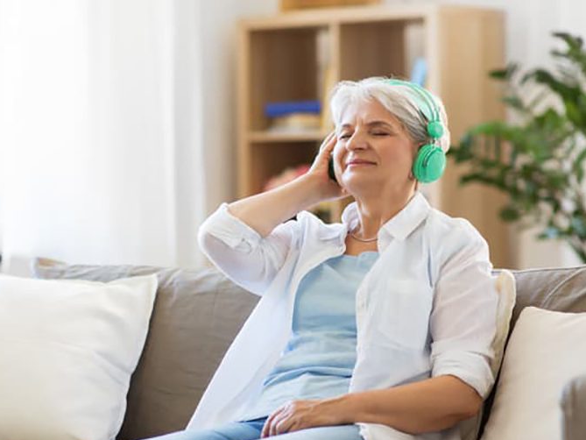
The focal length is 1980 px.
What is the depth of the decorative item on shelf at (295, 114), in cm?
699.0
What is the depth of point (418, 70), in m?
6.704
